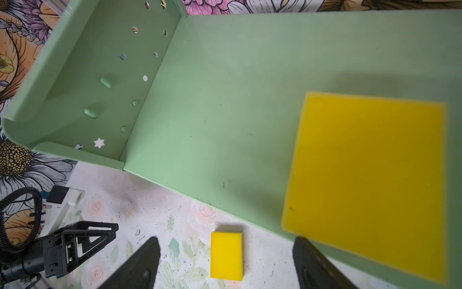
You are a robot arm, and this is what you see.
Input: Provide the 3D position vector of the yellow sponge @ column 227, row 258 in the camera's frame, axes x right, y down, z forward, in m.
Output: 0.001, 0.215, 0.355
